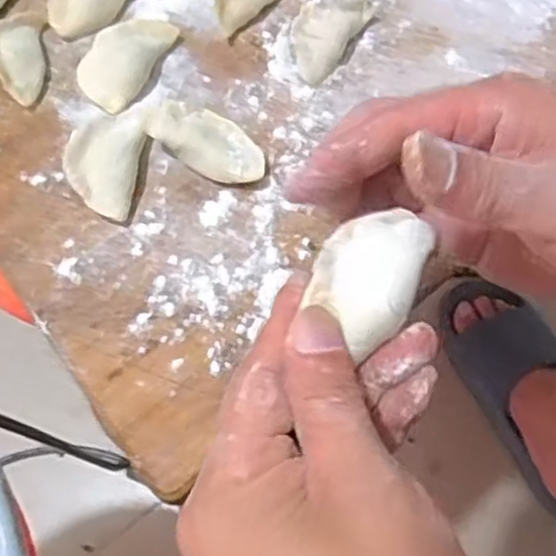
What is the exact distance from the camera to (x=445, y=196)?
21.7 cm

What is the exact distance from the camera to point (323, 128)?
16.27 inches

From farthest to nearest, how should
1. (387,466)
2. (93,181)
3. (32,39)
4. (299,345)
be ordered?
(32,39), (93,181), (299,345), (387,466)

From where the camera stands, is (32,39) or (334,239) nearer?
(334,239)

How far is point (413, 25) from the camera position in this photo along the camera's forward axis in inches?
17.30

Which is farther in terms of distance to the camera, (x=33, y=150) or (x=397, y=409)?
(x=33, y=150)

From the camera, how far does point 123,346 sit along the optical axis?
371 mm

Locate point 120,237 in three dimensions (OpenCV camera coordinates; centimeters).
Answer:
(-8.3, -2.2, 39.4)

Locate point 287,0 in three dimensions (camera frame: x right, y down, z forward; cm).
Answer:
(0.5, -17.8, 45.2)

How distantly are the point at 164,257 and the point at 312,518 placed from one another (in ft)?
0.69

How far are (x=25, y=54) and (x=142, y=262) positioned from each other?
0.15 m

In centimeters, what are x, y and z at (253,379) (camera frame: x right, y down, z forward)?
(-0.7, 3.1, 23.0)

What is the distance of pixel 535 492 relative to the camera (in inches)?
30.35

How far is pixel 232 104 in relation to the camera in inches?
16.67

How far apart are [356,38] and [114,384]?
0.807 ft

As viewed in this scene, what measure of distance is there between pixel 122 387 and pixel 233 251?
87mm

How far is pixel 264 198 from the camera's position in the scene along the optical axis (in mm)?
399

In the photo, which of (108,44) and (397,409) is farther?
(108,44)

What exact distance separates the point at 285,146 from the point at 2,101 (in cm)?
16.9

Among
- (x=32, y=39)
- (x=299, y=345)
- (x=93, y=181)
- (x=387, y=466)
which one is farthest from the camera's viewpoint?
(x=32, y=39)

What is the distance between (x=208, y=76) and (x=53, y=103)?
91 mm

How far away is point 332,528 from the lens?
0.20 metres

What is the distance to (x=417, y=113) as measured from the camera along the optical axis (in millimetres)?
243
